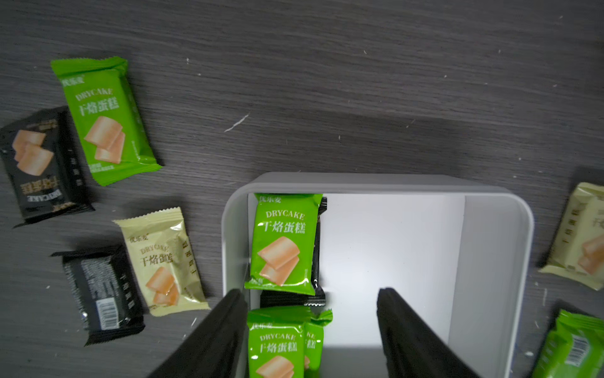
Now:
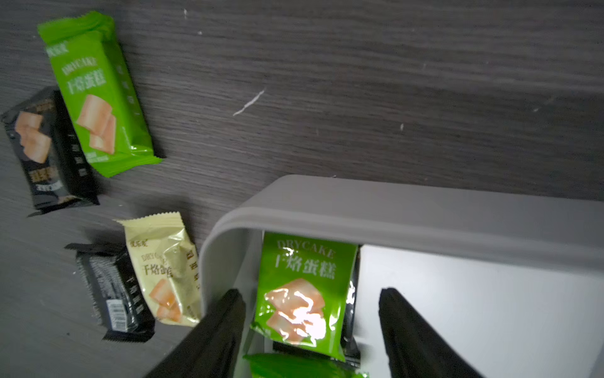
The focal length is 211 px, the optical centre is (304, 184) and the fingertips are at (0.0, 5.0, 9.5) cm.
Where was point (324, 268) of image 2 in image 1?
[298, 227]
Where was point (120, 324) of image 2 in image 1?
[111, 322]
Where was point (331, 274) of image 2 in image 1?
[303, 230]
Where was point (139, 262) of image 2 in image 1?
[138, 256]
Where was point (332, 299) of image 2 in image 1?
[305, 248]
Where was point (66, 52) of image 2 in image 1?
[82, 83]
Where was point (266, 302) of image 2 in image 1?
[259, 257]
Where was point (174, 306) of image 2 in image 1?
[171, 290]
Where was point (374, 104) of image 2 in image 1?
[322, 123]
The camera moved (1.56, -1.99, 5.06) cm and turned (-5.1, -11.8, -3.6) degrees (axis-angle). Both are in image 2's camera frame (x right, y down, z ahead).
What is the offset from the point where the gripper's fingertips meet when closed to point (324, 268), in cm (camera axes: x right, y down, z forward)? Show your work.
Match in image 1: (298, 227)
Lens distortion: small
With the camera's turn undone = (298, 227) rotated by (5.1, 11.8, 3.6) degrees = (340, 209)
Shift in y = 209 - 268 = -59 px
Pixels from centre = 209 - 184 = 25 px
Depth = (focal length × move down - pixels from centre × move ahead) / shift = (211 × (-1.99) - 25 × 5.06) / (-59) = (-419.89 - 126.5) / (-59) = -546.39 / (-59) = 9.3 cm
Right of the camera ≈ 0.9 cm
Down from the camera ≈ 3.4 cm
Offset = (right, down, depth) - fingertips = (0.9, 3.4, 9.3) - (0.0, 5.0, 9.5) = (0.9, -1.6, -0.2) cm
Would the fingertips close on that exact spot? maybe
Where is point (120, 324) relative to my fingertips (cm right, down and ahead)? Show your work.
Match in image 1: (111, 322)
Lens distortion: small
With the camera's turn undone = (111, 322) rotated by (5.1, 11.8, 3.6) degrees = (179, 271)
Shift in x = 179 - 120 = 59 px
Pixels from centre = 179 - 304 = -125 px
Depth = (focal length × move right - pixels from centre × move ahead) / shift = (211 × 1.56 - (-125) × 5.06) / 59 = (329.16 - (-632.5)) / 59 = 961.66 / 59 = 16.3 cm
Right of the camera ≈ -14.2 cm
Down from the camera ≈ 10.2 cm
Offset = (right, down, depth) - fingertips = (-14.2, 10.2, 16.3) - (0.0, 5.0, 9.5) = (-14.2, 5.2, 6.8) cm
Would the fingertips close on that exact spot? no
